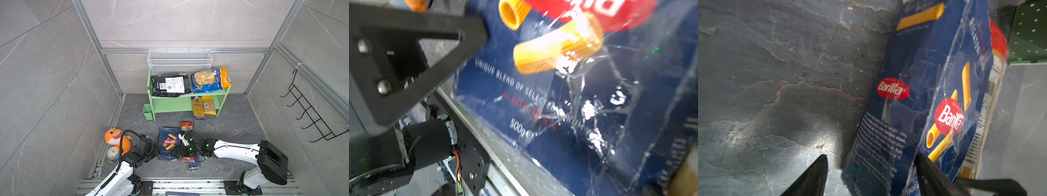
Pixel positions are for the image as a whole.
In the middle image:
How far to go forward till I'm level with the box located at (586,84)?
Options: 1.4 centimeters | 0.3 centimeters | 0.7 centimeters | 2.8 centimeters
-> 2.8 centimeters
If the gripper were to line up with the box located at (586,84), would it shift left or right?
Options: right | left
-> right
